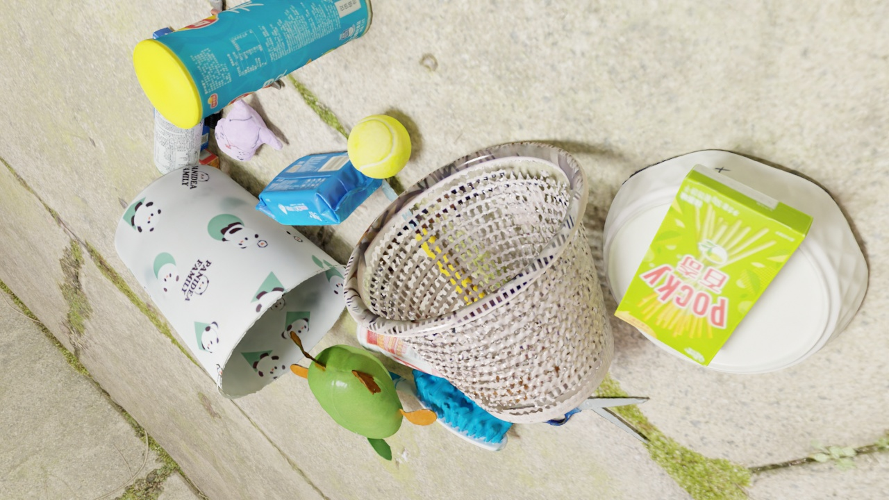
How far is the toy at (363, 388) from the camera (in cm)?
85.8
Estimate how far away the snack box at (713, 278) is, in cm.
48.3
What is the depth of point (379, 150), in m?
0.623
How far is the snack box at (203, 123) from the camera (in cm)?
85.4
